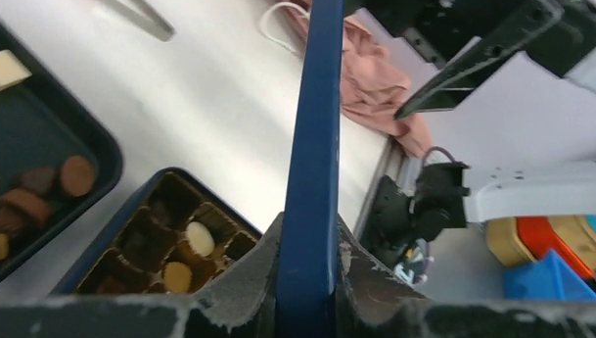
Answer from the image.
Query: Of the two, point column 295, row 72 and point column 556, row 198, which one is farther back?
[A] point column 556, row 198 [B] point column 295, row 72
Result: B
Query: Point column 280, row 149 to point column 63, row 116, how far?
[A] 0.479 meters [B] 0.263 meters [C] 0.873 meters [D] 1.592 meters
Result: B
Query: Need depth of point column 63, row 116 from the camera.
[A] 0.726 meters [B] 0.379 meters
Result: B
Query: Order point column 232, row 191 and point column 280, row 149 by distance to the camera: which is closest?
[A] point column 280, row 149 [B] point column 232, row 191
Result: B
